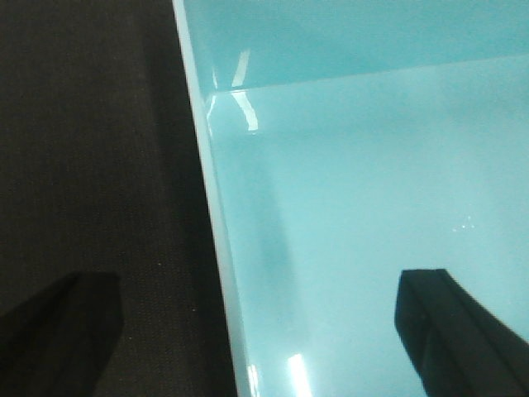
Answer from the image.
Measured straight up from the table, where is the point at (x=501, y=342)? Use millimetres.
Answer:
158
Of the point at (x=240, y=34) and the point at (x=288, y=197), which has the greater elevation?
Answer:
point at (x=240, y=34)
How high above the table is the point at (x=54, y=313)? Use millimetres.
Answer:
139
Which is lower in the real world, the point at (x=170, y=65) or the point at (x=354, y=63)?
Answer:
point at (x=170, y=65)
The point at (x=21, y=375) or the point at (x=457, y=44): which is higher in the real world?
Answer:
point at (x=21, y=375)
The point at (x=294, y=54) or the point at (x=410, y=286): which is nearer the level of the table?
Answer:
point at (x=294, y=54)
